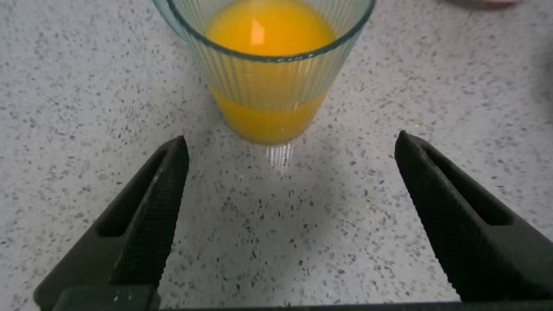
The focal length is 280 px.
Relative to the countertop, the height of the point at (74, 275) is 0.118 meters.
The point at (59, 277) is 0.119 meters above the countertop.
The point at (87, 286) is 0.121 meters above the countertop.
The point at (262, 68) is 0.103 meters above the countertop.
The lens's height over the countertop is 0.189 meters.
